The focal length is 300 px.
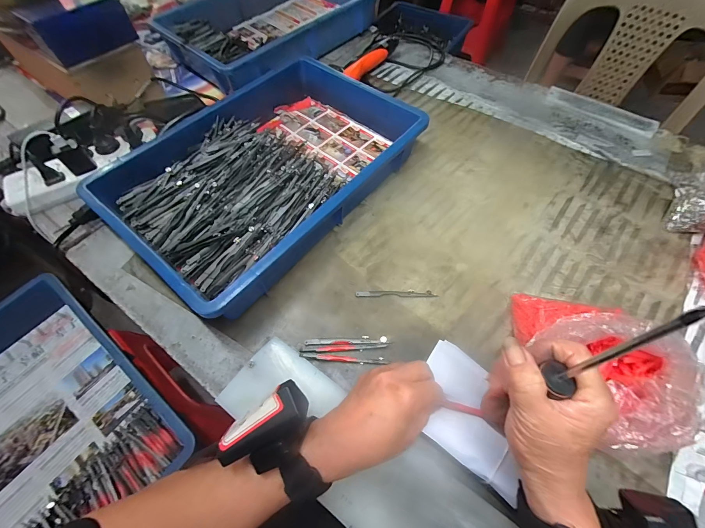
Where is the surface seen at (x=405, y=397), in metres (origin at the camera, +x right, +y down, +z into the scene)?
(0.043, 0.109, 0.247)

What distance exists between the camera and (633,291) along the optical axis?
410 mm

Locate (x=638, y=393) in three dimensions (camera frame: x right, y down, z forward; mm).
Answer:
(279, 126, 295)

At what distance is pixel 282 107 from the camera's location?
567 millimetres

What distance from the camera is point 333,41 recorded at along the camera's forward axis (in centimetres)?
67.6

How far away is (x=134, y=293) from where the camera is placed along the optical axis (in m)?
0.405

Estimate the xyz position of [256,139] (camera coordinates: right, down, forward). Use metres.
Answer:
(-0.146, -0.191, 0.461)

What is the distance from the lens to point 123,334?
2.002ft

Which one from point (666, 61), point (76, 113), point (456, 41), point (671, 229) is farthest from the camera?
point (666, 61)

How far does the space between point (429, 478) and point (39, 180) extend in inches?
26.15

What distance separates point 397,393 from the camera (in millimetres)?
248

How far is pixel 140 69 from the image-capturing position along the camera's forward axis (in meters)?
0.560

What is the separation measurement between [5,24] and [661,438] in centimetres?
101.6

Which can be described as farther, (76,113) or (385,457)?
(76,113)

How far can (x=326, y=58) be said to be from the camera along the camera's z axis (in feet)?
2.264

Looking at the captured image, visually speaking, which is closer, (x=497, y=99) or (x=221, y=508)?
(x=221, y=508)

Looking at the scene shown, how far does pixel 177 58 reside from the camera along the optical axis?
663 mm

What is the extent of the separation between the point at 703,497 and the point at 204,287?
1.855ft

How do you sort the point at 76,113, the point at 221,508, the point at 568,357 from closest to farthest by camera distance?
the point at 568,357
the point at 221,508
the point at 76,113

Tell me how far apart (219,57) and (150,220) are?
1.306 feet

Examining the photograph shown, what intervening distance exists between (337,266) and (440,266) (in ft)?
0.479

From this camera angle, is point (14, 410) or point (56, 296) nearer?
point (14, 410)

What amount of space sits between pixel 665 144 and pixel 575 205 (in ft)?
0.830
